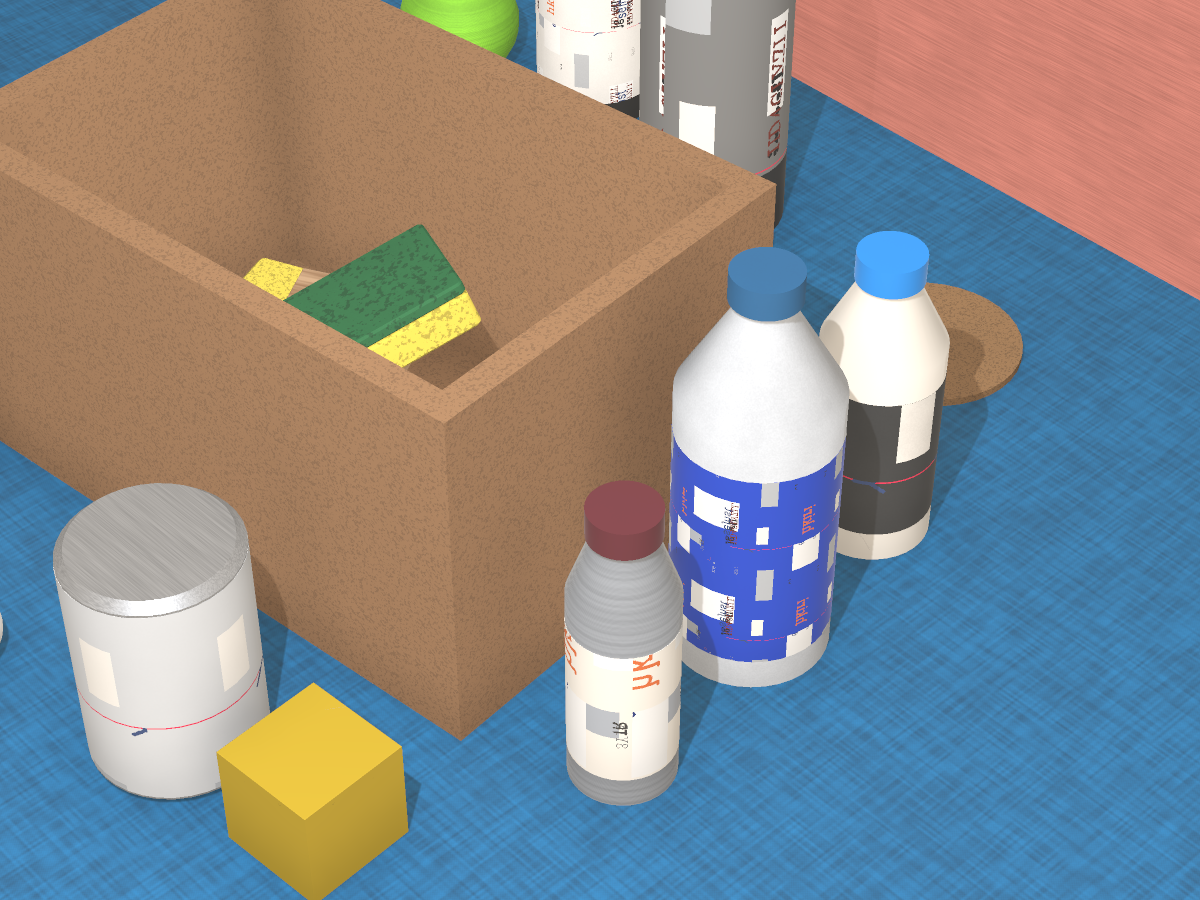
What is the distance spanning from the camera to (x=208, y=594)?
931mm

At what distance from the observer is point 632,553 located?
2.997 feet

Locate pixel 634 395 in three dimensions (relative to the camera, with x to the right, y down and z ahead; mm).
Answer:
(14, -22, 1007)

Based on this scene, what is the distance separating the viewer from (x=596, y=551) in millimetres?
918

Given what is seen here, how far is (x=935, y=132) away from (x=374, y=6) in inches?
21.11

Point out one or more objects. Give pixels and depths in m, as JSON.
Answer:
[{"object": "can", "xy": [161, 635], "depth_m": 0.931}, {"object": "cube", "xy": [313, 792], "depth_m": 0.932}]

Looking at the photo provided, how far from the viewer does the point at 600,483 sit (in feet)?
3.336

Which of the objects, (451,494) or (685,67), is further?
(685,67)

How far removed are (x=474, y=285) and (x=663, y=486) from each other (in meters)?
0.171

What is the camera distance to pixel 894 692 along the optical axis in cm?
104.0

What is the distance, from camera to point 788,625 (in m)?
1.022

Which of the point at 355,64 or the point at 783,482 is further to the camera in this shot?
the point at 355,64

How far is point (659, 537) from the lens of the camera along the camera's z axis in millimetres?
918

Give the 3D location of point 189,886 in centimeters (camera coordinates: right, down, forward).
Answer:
(-15.8, 16.9, 96.2)

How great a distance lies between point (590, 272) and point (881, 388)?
15.2cm

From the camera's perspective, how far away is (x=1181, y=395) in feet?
3.894

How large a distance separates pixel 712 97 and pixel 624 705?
378 millimetres

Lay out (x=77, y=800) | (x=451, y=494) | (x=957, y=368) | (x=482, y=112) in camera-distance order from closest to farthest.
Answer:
(x=451, y=494), (x=77, y=800), (x=482, y=112), (x=957, y=368)
